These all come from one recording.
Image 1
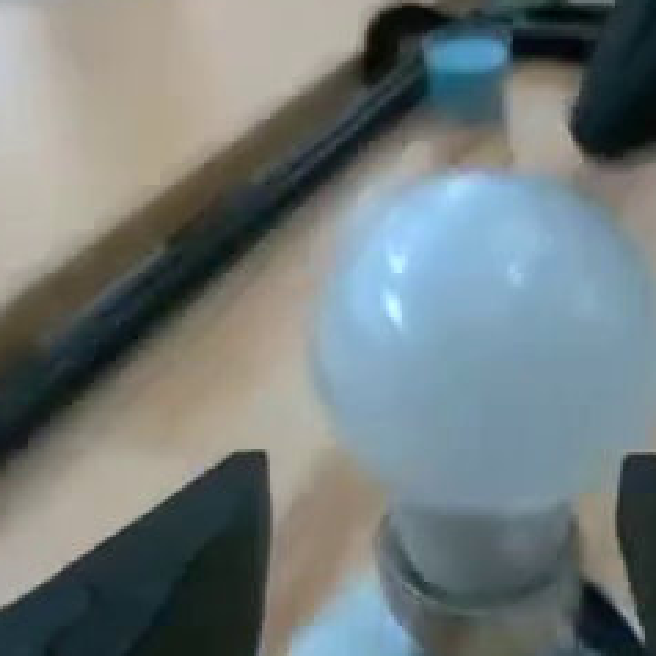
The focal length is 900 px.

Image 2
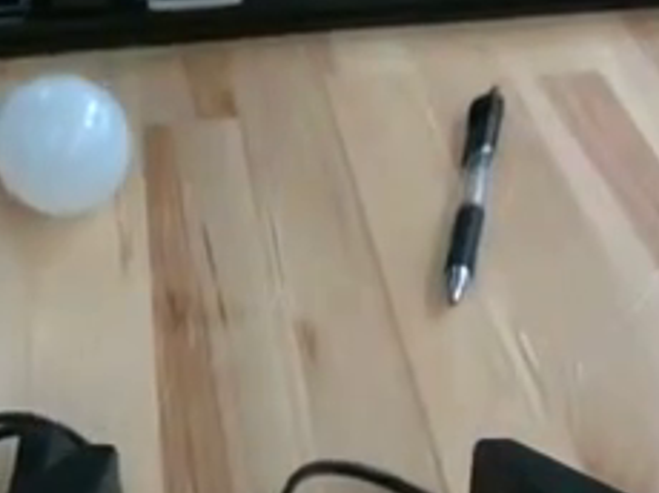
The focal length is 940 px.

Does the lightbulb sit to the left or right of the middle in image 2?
Left
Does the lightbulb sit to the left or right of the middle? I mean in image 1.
Right
